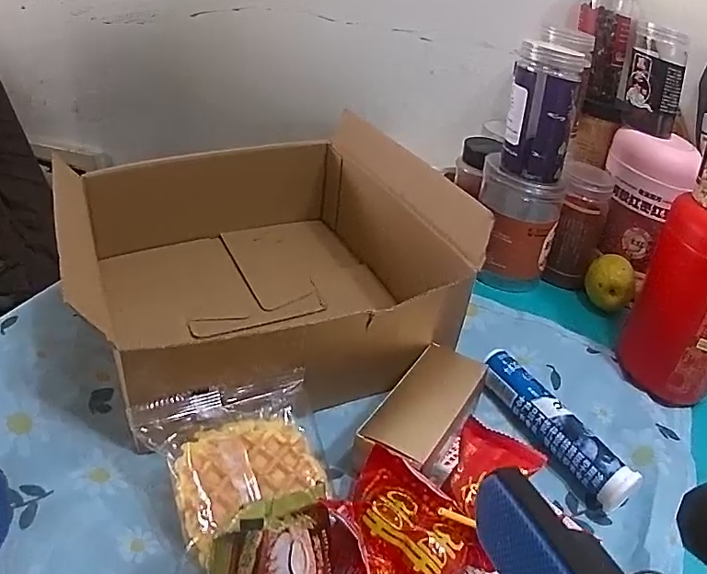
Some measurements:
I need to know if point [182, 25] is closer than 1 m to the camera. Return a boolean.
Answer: true
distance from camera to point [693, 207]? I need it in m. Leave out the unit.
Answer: 0.376
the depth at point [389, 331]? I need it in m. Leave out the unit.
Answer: 0.348
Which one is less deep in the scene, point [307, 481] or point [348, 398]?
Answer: point [307, 481]
